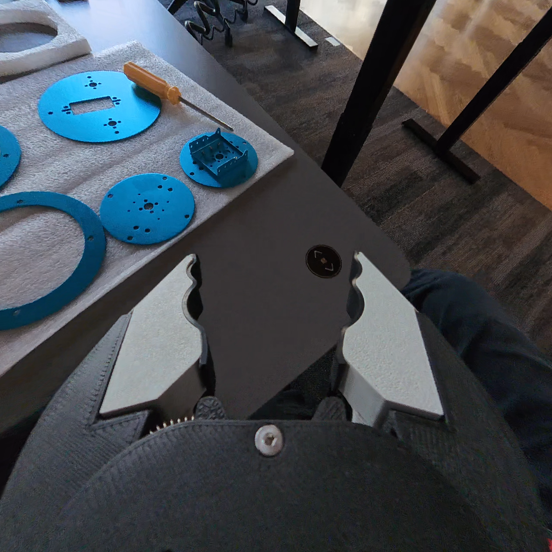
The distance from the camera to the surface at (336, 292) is 216 millimeters.
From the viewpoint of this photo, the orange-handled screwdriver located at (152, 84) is 267 millimeters away.
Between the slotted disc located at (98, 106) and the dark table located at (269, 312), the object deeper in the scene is the slotted disc.
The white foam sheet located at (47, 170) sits 222 millimeters from the camera.
